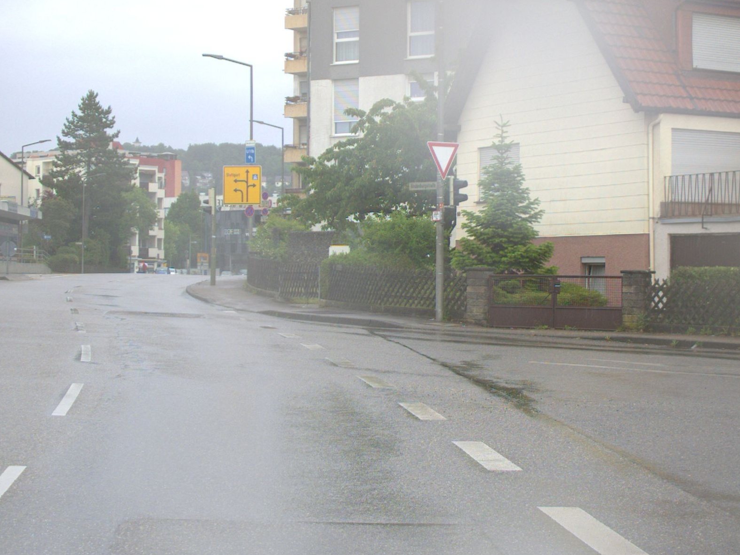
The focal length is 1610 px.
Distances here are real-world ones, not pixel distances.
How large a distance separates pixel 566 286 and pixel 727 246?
351 centimetres

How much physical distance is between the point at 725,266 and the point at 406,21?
118ft

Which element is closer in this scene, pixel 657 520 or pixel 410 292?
pixel 657 520

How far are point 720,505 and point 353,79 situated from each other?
183 ft

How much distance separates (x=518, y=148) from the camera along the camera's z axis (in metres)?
32.5

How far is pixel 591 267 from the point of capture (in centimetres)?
3473

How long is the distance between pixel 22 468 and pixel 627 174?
24.4 m

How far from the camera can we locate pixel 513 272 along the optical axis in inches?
1258

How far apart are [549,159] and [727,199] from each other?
14.9 feet

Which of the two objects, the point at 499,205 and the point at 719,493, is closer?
the point at 719,493

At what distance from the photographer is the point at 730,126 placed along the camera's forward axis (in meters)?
33.3

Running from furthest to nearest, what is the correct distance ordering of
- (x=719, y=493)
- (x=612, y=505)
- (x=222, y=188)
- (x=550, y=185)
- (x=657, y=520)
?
(x=222, y=188) → (x=550, y=185) → (x=719, y=493) → (x=612, y=505) → (x=657, y=520)

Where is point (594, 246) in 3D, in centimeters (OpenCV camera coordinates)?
(482, -65, 3465)

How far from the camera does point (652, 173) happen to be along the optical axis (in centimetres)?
3293

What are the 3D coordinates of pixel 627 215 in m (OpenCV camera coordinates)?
(5.37, -1.28, 33.71)

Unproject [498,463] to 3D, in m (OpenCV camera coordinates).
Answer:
(0.92, 1.32, 11.53)

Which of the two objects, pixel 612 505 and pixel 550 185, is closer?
pixel 612 505

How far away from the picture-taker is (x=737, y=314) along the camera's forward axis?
2785 centimetres

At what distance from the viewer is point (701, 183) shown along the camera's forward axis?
33.0m

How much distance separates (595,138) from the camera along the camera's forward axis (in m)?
34.7

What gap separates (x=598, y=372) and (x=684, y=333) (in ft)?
28.9

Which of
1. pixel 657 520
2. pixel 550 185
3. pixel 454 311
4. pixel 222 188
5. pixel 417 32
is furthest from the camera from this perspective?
pixel 417 32

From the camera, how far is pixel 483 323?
31141 mm
